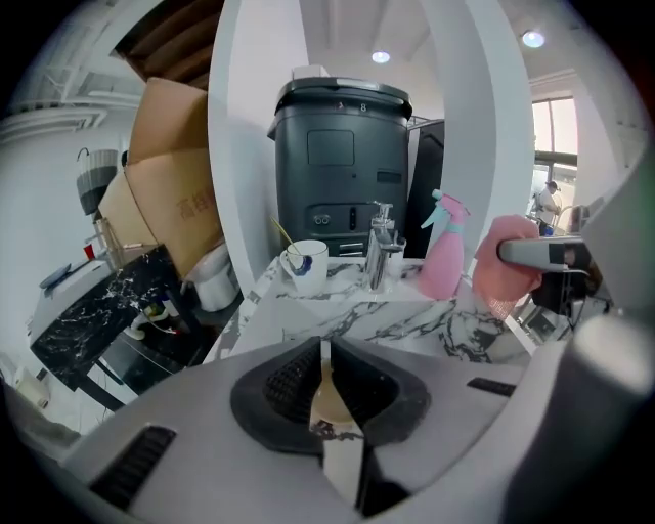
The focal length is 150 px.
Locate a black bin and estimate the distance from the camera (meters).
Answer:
[342, 163], 0.479 meters

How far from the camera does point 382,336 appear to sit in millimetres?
335

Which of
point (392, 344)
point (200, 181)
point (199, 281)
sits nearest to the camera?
point (392, 344)

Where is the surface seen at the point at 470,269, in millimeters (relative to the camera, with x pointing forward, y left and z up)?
(357, -422, -21)

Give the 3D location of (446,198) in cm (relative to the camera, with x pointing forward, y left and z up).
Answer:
(22.3, -21.5, 11.5)

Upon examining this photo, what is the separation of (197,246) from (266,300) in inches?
22.17

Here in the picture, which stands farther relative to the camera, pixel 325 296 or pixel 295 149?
pixel 295 149

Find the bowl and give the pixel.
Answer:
[328,402]

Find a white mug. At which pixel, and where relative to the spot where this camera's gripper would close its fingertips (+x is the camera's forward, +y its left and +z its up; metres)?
(305,264), offset (0.153, 0.043, 0.050)

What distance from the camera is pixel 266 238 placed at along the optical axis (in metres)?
0.79

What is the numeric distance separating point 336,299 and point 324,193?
0.39 meters

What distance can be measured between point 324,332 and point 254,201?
0.63 m

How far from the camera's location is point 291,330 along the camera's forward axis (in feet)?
1.12

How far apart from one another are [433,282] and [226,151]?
2.457ft

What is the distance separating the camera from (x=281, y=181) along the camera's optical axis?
0.53 m

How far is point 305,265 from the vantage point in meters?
0.26

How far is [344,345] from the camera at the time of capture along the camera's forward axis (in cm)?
9.0

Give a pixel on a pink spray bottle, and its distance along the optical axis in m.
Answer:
(443,257), 0.258 m

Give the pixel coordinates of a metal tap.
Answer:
(380, 246)

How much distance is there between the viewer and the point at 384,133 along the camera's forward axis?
44.6cm

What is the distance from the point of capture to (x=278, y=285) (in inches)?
12.44

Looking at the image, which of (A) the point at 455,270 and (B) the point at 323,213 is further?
(B) the point at 323,213
